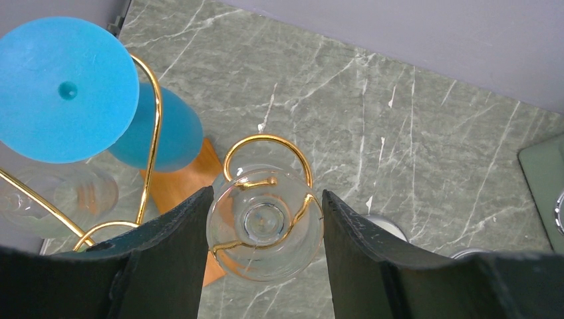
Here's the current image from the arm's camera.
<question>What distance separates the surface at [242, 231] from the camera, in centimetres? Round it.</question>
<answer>around 14 cm</answer>
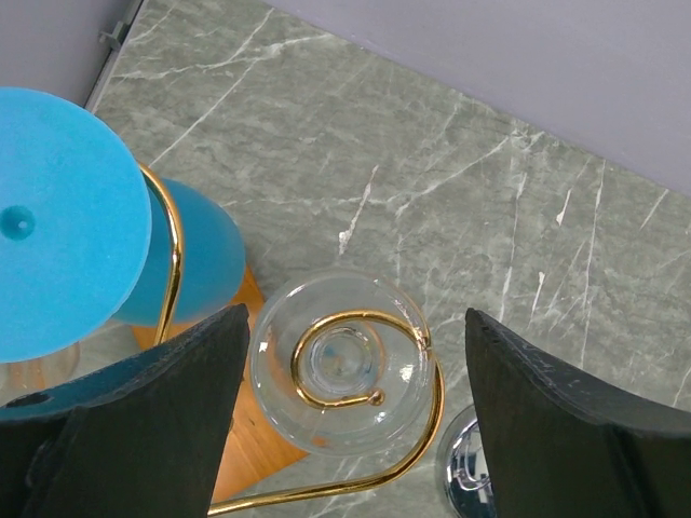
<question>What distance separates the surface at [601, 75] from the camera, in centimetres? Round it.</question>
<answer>around 42 cm</answer>
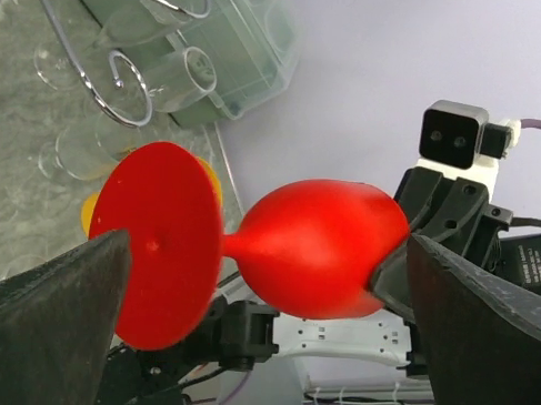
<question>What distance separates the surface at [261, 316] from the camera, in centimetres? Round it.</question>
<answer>around 65 cm</answer>
